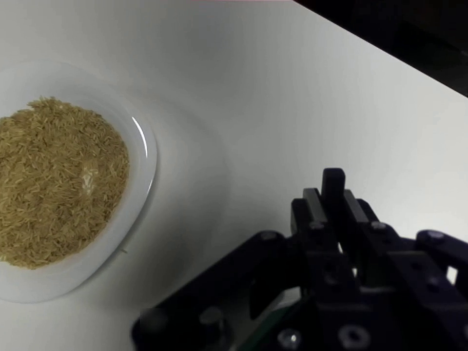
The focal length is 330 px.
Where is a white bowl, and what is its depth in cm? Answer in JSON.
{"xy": [33, 79], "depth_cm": 33.8}
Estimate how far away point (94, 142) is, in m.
0.335
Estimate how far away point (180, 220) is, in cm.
32.7
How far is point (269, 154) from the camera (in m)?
0.337
